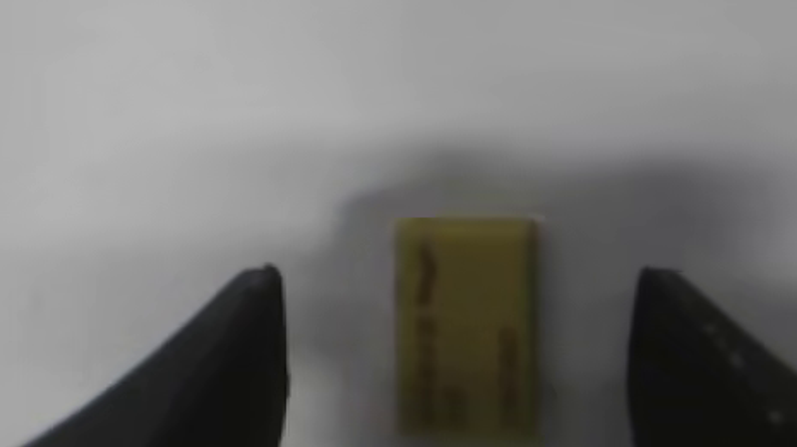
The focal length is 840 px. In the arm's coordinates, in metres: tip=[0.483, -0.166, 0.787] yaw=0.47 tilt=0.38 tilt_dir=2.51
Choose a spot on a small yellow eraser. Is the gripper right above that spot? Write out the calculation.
Small yellow eraser: at (467, 322)
Spot straight below the gripper: (463, 305)
Gap right in the image ≈ 0.001 m
Gap up in the image ≈ -0.003 m
Image right, in the arm's axes = (cos(yaw), sin(yaw)) = (cos(0.47), sin(0.47)) = (0.892, 0.453)
Image up, in the arm's axes = (-sin(yaw), cos(yaw)) = (-0.453, 0.892)
Move = gap right · image right + gap up · image up = 0.001 · (0.892, 0.453) + (-0.003) · (-0.453, 0.892) = (0.002, -0.002) m
Target = tip + move = (0.483, -0.166) + (0.002, -0.002) = (0.485, -0.168) m
Length of the move = √(0.002² + (-0.002)²) = 0.003 m
Lined up (within 0.02 m)? 0.003 < 0.02, so yes
